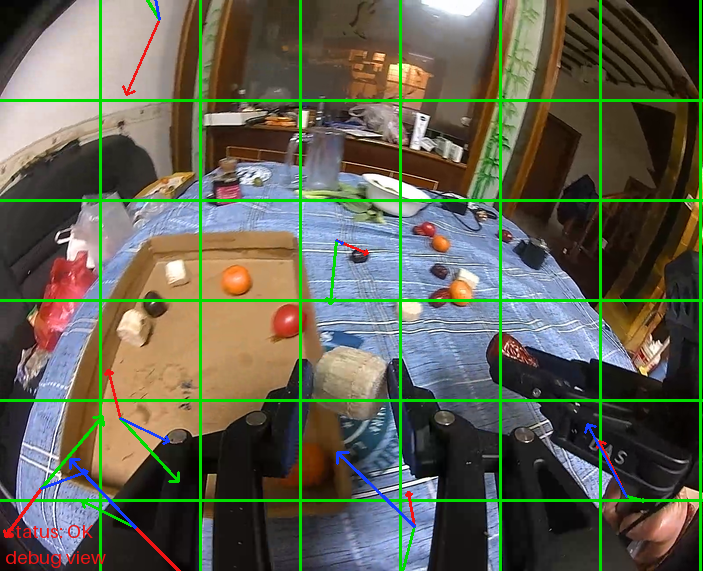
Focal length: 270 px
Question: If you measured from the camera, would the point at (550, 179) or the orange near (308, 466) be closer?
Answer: The orange near (308, 466).

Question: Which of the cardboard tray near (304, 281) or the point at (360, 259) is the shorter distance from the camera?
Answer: The cardboard tray near (304, 281).

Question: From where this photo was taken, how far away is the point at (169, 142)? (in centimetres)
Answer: 118.2 cm.

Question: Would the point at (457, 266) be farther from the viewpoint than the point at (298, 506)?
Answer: Yes.

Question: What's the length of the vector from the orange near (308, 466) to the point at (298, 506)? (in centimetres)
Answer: 3.6 cm.

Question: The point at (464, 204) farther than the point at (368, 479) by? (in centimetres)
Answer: 49.1 cm.

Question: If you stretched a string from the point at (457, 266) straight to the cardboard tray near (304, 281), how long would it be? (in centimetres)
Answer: 27.6 cm.

